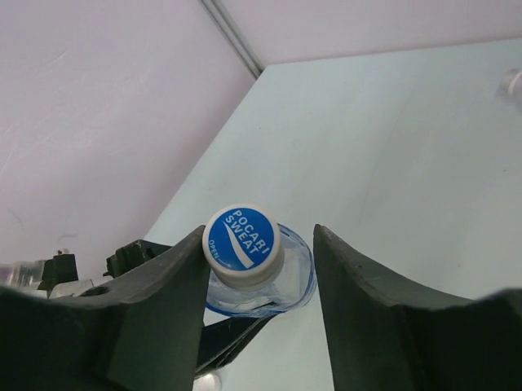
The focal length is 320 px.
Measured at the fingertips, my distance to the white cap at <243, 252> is 1.3 inches.
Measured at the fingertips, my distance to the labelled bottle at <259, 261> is 1.3 inches.
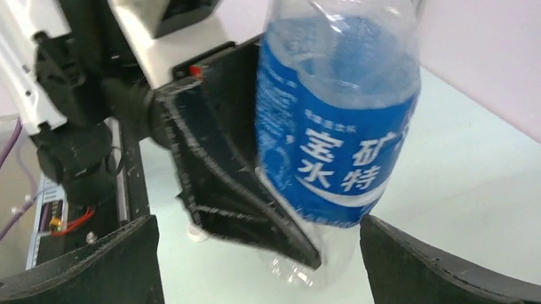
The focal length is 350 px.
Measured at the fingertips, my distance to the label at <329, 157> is 1.8 inches.
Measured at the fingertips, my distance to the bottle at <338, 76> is 2.8 inches.
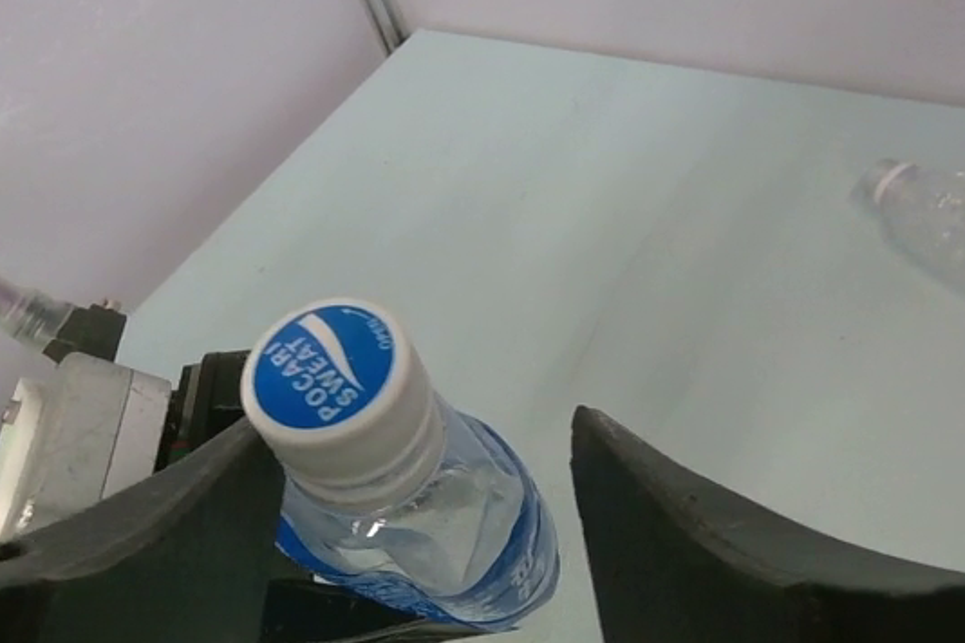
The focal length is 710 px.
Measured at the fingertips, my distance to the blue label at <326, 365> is 1.6 inches.
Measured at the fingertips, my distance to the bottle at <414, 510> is 0.8 inches.
